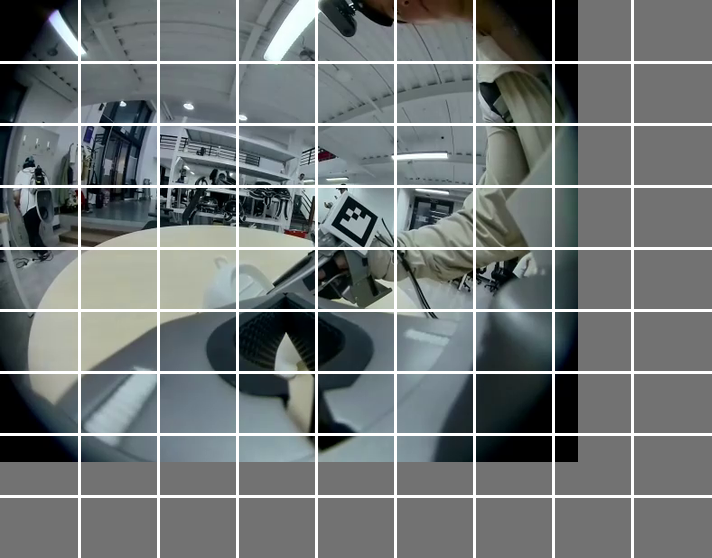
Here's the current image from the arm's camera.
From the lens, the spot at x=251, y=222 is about 7 feet away.
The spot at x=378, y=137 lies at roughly 8 feet from the camera.
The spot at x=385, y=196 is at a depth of 13 feet.
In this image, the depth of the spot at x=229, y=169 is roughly 7 feet.
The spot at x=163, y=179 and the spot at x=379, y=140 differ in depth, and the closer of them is the spot at x=379, y=140.
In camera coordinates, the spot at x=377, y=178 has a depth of 14 feet.
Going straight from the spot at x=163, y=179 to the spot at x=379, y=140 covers 25 feet.
